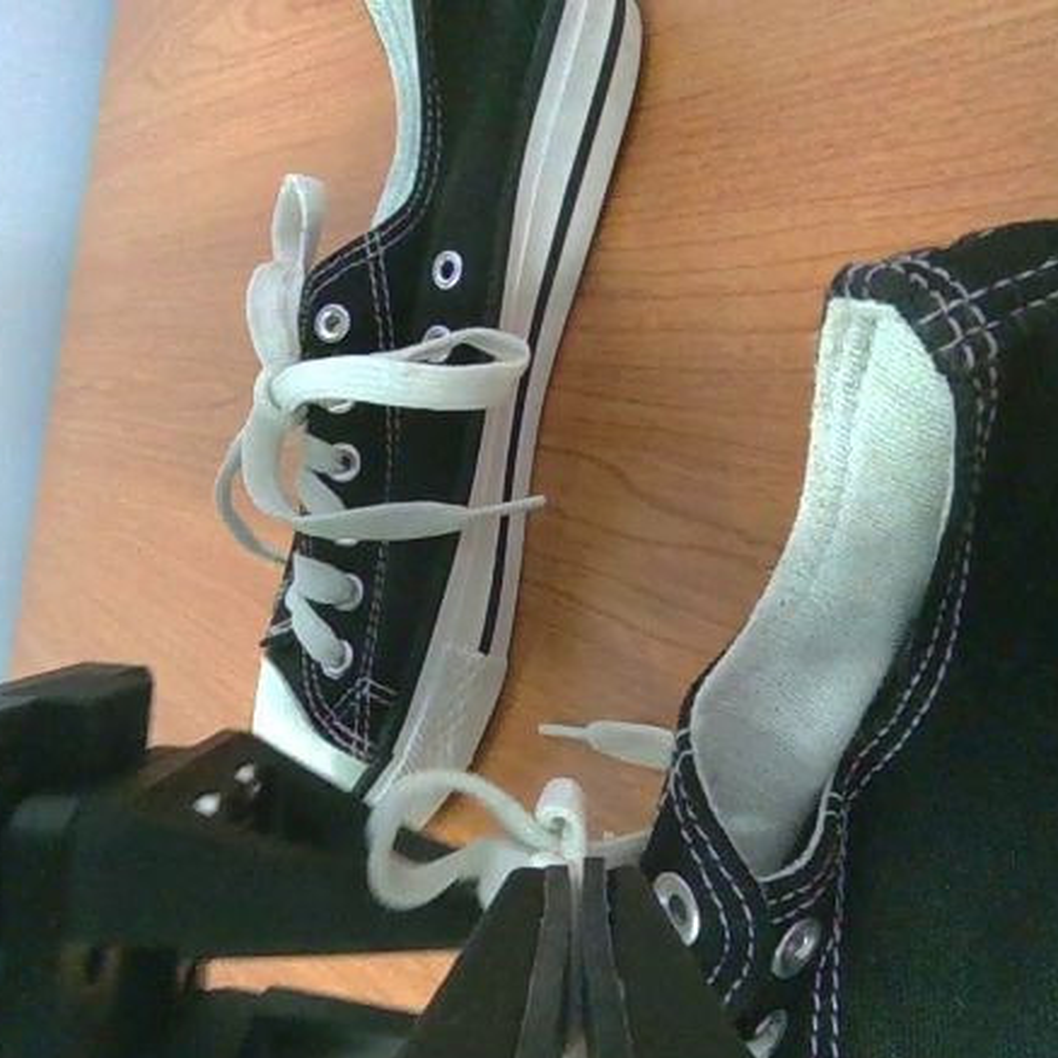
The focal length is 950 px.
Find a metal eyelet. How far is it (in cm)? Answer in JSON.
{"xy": [800, 940], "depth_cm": 13.1}
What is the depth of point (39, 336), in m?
0.666
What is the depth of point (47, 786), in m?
0.155
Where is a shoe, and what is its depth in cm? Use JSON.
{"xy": [373, 320], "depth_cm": 23.6}
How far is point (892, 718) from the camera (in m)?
0.133
